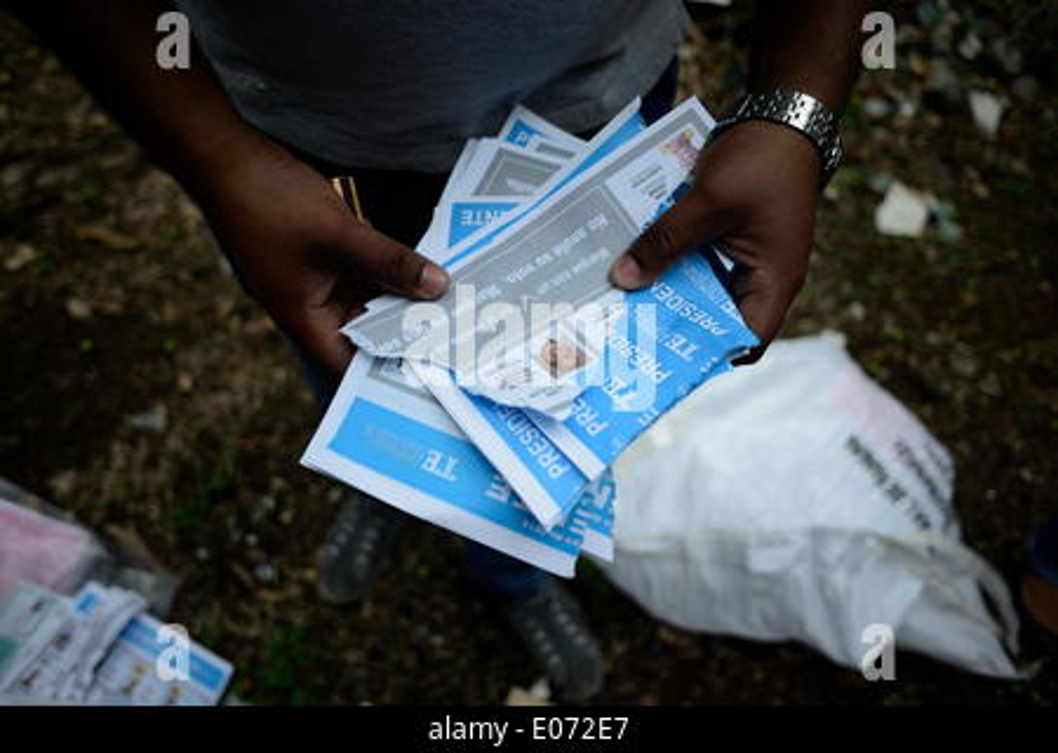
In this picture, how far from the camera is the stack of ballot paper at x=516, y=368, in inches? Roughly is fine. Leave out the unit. 20
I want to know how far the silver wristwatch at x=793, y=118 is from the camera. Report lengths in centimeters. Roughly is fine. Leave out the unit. 52
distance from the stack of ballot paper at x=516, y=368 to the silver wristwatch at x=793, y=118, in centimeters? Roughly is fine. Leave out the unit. 24
